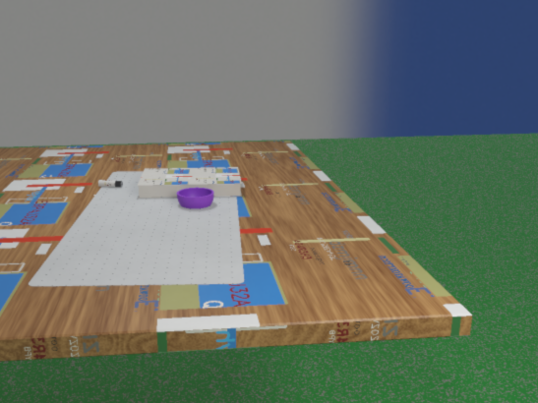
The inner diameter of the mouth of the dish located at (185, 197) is 6 cm.
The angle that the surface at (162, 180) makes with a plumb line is 89°.
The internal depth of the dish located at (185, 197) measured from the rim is 2 cm.
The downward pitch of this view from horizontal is 17°.
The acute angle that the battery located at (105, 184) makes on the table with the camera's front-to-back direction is 85°.
